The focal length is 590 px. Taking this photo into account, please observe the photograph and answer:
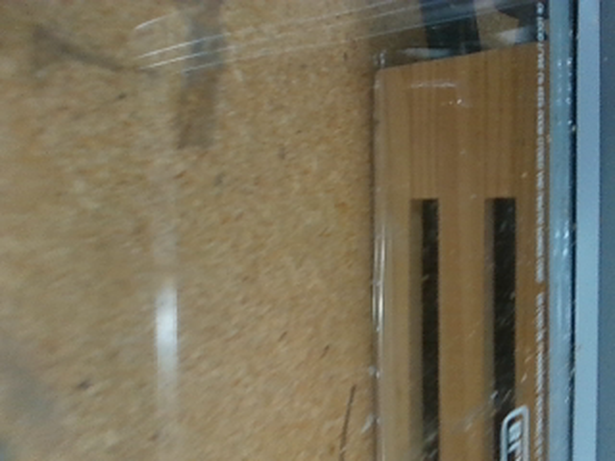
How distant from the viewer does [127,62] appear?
12.7cm

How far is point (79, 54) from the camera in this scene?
4.67 inches

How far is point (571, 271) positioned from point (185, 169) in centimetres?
10.2

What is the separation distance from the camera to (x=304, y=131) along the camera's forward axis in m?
0.173

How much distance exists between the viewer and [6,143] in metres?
0.109

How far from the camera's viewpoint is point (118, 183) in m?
0.126

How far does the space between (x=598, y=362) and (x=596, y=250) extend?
31 millimetres

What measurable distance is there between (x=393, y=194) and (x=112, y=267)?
0.100 m

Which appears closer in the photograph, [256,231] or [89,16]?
[89,16]

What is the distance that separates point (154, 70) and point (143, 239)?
1.50 inches

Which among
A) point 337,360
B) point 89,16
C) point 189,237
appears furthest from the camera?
point 337,360

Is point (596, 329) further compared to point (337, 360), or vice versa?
point (337, 360)

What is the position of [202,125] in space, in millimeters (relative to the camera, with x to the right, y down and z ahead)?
(-28, -25, 144)

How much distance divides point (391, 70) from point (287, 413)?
113 mm

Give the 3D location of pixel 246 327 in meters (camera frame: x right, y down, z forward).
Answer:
(-0.019, 0.027, 0.157)

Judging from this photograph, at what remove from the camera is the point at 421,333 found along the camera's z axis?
0.194 meters

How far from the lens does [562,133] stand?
5.98 inches

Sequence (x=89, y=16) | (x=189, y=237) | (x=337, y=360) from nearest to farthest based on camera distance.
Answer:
1. (x=89, y=16)
2. (x=189, y=237)
3. (x=337, y=360)

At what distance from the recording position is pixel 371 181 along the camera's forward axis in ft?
0.656

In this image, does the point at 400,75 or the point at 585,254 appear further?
the point at 400,75

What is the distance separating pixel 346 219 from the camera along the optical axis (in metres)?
0.191

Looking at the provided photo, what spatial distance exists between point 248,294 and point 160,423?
0.039 m

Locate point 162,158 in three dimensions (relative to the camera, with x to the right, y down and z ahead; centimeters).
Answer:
(-3.5, -1.6, 13.5)
